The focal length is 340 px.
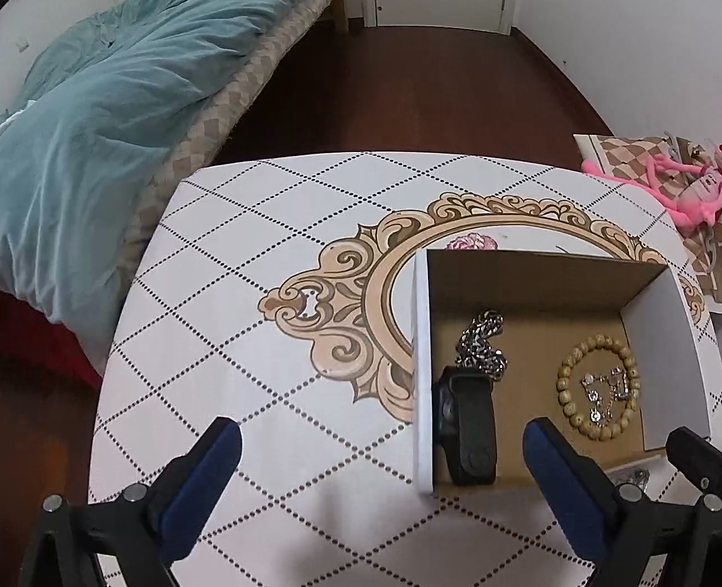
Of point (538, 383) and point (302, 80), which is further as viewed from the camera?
point (302, 80)

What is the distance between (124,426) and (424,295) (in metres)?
0.244

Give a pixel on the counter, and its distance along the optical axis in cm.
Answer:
(266, 287), 25.7 cm

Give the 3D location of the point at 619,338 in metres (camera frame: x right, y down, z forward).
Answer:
(0.198, 0.031, 0.207)

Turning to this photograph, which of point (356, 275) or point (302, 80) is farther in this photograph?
point (302, 80)

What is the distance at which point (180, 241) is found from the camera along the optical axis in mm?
291

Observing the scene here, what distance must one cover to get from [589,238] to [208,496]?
32.6 cm

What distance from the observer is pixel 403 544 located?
0.532 ft

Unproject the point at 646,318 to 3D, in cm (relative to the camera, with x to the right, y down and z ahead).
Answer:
(20.4, 1.3, 18.3)

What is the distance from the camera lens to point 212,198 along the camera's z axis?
0.316m

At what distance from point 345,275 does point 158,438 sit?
18.8 centimetres

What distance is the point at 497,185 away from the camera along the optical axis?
0.293 m

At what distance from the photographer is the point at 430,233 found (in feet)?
0.883

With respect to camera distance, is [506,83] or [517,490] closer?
[517,490]

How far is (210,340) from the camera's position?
239 mm

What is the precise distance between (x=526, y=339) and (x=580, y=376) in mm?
50

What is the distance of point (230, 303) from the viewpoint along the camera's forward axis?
0.253 meters

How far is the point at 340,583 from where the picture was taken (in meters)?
0.151
